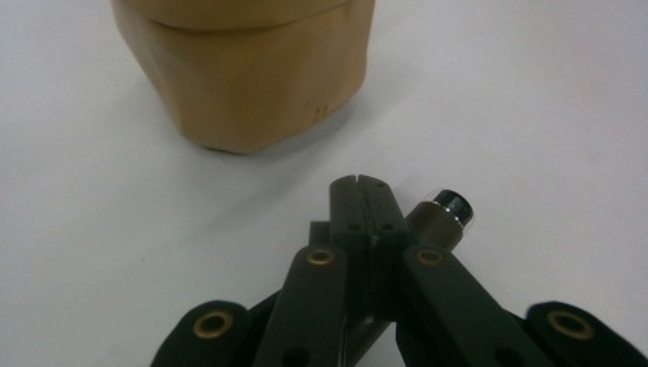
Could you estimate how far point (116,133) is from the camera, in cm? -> About 12.0 cm.
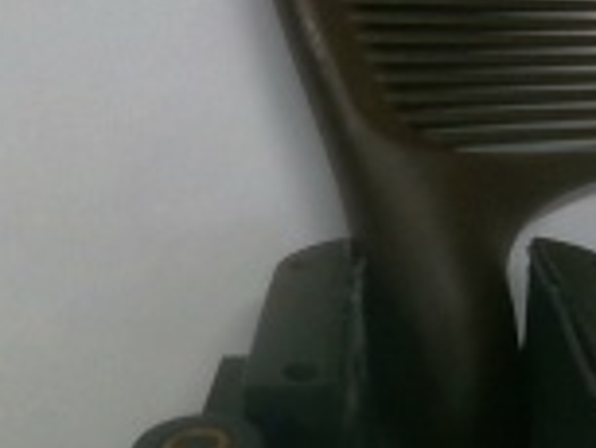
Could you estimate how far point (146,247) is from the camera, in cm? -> About 11.0 cm.
